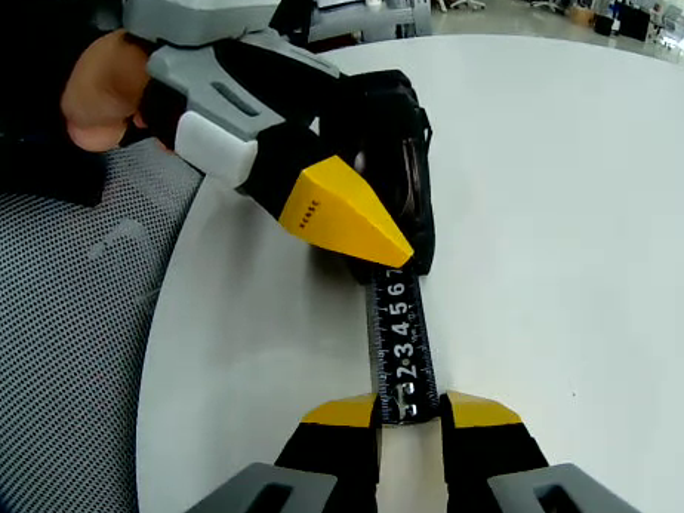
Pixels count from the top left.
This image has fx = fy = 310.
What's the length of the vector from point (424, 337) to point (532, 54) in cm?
The Euclidean distance from point (424, 337) to point (532, 54) measures 42.4 cm.
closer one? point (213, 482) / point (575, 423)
Between point (213, 482) and point (575, 423), the one that comes first in depth is point (575, 423).
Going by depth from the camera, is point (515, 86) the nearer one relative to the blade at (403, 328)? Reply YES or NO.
NO
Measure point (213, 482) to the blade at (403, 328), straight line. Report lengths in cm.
The estimated distance from the blade at (403, 328) to point (213, 482) is 12.6 cm.
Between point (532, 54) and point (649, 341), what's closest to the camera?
Between point (532, 54) and point (649, 341), the one closer to the camera is point (649, 341).
